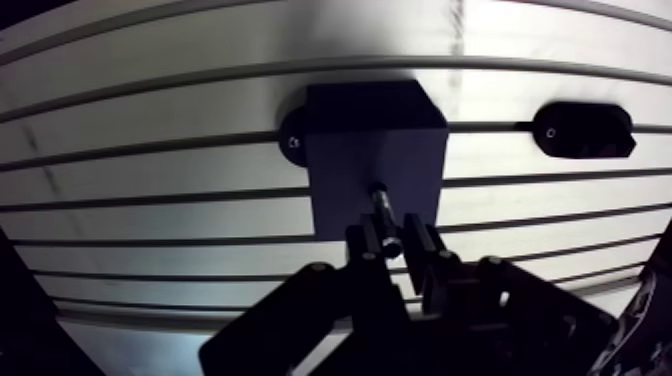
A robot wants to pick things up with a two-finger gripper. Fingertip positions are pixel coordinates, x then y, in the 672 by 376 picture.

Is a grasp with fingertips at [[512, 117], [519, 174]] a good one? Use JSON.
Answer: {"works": false, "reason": "misses"}

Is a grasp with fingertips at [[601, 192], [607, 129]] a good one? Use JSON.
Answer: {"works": false, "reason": "finger_hits_object"}

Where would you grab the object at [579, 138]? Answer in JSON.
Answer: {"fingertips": [[586, 160], [588, 90]]}

